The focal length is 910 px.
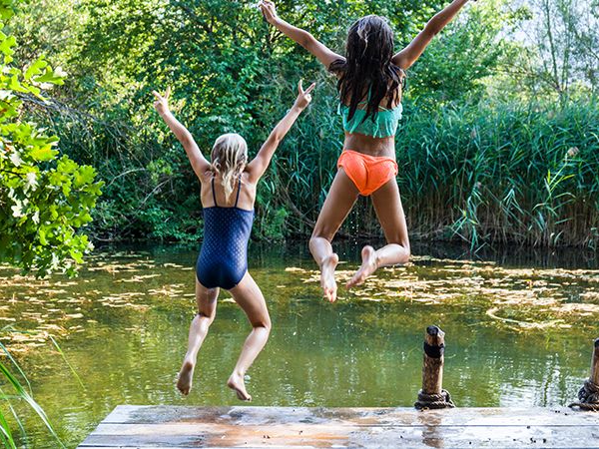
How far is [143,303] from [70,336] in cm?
164

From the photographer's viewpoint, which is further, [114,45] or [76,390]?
[114,45]

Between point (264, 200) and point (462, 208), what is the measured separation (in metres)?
3.16

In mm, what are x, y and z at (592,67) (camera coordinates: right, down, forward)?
(7892, -4239, 24254)

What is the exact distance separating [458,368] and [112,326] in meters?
3.22

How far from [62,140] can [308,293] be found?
22.5 feet

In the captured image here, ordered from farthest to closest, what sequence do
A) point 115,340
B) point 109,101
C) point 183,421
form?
1. point 109,101
2. point 115,340
3. point 183,421

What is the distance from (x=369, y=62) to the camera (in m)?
4.01

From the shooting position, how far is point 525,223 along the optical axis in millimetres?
13520

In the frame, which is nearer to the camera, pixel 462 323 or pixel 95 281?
pixel 462 323

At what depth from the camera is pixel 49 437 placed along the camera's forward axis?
5.46 meters

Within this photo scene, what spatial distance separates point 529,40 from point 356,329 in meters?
19.6

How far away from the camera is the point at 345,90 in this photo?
161 inches

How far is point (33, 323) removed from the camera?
8.19m

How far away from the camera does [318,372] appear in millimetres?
6823

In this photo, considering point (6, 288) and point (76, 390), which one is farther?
point (6, 288)

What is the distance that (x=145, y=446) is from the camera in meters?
4.22

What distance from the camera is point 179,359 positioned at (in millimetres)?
7184

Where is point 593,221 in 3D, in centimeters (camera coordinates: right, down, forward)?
(428, -5, 1310)

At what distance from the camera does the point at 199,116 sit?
15438 millimetres

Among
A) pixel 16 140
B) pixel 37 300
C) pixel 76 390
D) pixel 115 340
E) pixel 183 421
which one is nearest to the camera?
pixel 16 140

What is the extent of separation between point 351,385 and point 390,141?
2778 mm

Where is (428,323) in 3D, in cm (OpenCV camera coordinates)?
(120, 92, 845)
